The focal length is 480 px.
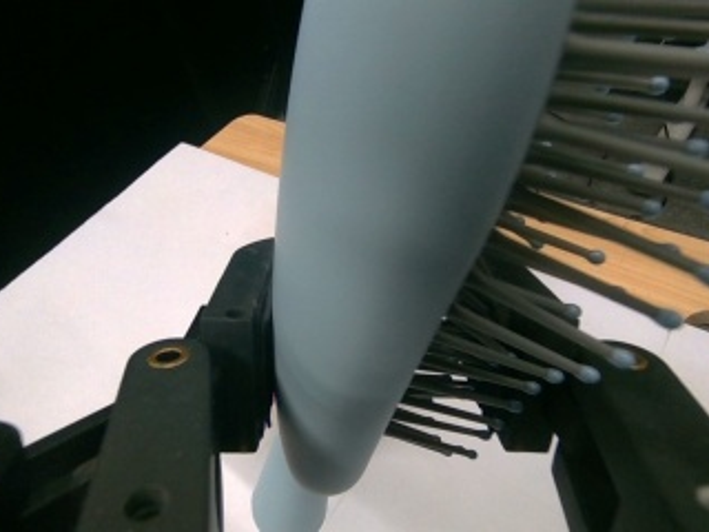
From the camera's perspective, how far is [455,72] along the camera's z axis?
0.142 feet

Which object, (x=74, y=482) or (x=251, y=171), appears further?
(x=251, y=171)

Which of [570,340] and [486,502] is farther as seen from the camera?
[486,502]

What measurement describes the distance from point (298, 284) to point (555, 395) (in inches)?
1.74

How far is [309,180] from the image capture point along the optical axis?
0.182 ft

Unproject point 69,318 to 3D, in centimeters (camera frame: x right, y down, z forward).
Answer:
(-25.4, 4.7, 41.6)

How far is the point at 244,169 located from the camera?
51.2cm

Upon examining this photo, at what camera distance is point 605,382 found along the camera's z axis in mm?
68

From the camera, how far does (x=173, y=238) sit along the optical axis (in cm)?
46.1

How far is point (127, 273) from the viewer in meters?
0.440

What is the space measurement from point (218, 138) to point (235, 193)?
0.145 metres

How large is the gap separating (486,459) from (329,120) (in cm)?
28.0

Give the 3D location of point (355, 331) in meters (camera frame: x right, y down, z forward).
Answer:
(0.000, 0.009, 0.064)

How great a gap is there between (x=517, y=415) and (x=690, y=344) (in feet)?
0.957

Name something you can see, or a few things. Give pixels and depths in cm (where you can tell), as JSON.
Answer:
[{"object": "hairbrush", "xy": [393, 222], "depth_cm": 5.3}, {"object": "bristles", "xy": [597, 258]}]

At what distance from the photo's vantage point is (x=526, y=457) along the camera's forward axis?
283 millimetres

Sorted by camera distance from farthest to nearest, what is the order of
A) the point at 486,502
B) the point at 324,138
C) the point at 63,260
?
the point at 63,260, the point at 486,502, the point at 324,138

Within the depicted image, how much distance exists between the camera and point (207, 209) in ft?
1.577
